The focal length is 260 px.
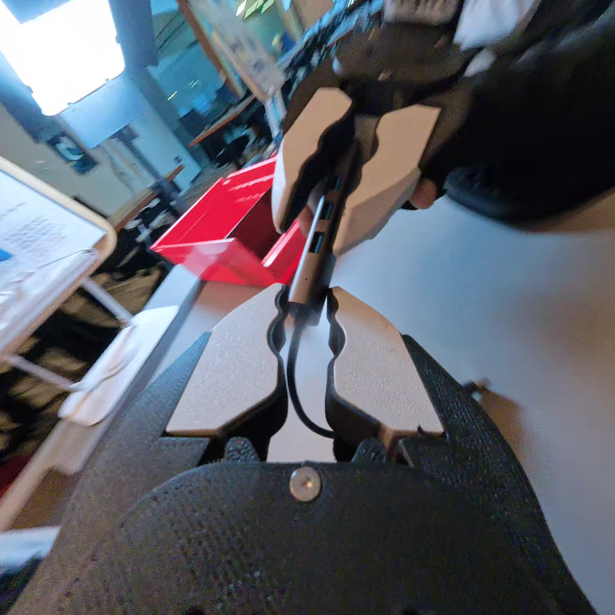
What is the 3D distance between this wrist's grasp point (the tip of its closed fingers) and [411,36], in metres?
0.161

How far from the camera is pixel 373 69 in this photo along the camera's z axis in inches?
5.67

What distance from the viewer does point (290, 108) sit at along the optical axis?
147 mm

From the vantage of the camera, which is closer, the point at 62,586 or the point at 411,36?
the point at 62,586

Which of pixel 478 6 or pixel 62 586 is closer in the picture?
pixel 62 586

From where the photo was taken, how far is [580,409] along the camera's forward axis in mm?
155

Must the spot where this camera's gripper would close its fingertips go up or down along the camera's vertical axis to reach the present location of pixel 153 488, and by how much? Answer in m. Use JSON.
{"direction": "down", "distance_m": 0.046}

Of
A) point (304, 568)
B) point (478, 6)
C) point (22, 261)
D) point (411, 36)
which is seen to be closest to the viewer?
point (304, 568)

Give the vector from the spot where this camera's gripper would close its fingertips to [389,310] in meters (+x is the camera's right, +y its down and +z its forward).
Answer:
(0.084, 0.012, 0.121)

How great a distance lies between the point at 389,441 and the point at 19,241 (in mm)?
548

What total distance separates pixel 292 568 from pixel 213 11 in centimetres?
131.2

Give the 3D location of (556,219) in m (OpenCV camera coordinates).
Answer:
(0.228, -0.080, 0.236)

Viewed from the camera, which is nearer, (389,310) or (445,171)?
(445,171)

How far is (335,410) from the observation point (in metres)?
0.072

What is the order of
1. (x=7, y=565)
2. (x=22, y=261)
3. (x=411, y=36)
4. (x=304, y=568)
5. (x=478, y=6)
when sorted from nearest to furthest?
(x=304, y=568), (x=411, y=36), (x=7, y=565), (x=22, y=261), (x=478, y=6)

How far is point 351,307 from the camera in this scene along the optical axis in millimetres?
109

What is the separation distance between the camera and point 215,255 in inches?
14.64

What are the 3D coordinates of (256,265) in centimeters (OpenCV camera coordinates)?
(-6.6, -5.4, 33.5)

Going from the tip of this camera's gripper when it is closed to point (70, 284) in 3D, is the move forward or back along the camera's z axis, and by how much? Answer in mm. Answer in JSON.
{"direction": "forward", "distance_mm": 248}

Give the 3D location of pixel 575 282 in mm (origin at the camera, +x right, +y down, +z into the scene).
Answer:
(205, -19, 198)

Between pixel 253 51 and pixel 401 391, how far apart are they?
1.311 m

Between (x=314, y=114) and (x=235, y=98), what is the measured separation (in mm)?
5242

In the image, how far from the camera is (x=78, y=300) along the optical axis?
10.010 ft

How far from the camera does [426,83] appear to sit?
13.5 cm

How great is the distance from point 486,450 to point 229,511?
5.7cm

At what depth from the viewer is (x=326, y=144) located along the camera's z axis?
0.139 m

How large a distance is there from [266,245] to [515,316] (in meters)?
0.362
